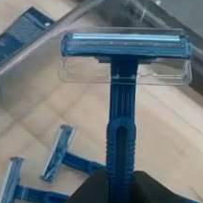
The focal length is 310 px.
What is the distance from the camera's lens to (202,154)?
246 millimetres

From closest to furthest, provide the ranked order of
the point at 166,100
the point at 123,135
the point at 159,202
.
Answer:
the point at 159,202
the point at 123,135
the point at 166,100

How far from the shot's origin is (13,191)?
19.6 centimetres

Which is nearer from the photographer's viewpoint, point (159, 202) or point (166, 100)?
point (159, 202)

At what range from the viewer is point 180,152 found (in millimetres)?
243

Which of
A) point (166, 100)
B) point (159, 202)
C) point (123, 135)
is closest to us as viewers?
point (159, 202)

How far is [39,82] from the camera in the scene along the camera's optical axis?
0.829 feet

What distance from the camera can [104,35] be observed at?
10.3 centimetres

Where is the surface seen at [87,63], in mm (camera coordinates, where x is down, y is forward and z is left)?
(-13, 111, 5)

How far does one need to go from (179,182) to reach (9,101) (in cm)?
14.4

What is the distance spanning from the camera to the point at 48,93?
24.9cm

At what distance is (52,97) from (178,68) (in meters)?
0.154

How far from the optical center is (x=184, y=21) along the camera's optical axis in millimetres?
241

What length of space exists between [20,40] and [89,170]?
0.377 feet

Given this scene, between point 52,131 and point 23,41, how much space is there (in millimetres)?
76

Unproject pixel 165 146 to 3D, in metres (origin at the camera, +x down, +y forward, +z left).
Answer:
(0.036, 0.243, -0.050)

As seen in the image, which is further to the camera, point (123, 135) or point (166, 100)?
point (166, 100)

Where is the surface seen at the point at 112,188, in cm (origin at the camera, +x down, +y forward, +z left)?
(2.9, 10.0, -0.3)

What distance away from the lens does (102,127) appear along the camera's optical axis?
24.1cm

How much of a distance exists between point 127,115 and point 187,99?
0.581 feet

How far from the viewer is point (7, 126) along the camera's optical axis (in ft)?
0.748

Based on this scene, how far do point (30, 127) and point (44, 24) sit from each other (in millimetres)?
99
